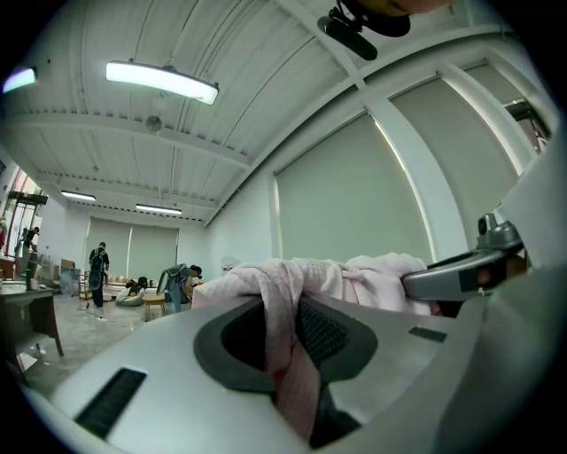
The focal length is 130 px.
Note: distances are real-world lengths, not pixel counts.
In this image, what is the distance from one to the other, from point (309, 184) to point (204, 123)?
165.7 centimetres

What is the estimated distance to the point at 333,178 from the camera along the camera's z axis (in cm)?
135.7

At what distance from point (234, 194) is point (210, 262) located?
8.209 feet

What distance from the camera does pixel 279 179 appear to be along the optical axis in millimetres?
2081

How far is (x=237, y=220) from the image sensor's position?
105.90 inches

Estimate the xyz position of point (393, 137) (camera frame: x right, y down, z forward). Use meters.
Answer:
(0.936, -0.746, 0.802)

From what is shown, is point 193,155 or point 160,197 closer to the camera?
point 193,155

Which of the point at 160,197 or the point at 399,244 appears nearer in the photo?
the point at 399,244

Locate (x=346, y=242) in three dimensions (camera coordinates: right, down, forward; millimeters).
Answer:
(603, 146, 1172)

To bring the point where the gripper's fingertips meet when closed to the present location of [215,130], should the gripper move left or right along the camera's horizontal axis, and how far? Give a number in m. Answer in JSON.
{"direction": "left", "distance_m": 0.946}

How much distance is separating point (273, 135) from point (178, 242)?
4141 mm

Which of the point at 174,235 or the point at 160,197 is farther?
the point at 174,235

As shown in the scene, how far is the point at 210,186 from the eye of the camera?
2831 millimetres

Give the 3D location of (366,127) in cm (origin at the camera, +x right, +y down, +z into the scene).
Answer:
(88.9, -105.2, 108.1)

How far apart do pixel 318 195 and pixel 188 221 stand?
4398mm

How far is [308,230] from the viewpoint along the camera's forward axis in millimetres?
1530

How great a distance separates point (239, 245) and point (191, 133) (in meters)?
2.03

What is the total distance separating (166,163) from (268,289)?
3003mm

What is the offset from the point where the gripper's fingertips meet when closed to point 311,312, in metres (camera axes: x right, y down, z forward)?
(0.011, 0.003, -0.032)

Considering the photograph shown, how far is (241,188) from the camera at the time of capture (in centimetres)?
280.0

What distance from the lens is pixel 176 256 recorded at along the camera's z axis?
142.09 inches

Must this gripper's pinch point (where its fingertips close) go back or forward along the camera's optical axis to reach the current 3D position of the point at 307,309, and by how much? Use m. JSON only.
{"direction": "back", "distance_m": 0.028}

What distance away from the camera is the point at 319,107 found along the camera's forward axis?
121.1cm

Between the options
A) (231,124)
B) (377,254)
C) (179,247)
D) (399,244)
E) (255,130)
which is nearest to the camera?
(399,244)

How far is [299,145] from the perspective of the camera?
5.373 feet

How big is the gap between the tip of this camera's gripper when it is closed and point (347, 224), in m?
1.24

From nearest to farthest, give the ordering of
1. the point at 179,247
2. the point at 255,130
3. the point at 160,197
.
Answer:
1. the point at 255,130
2. the point at 160,197
3. the point at 179,247
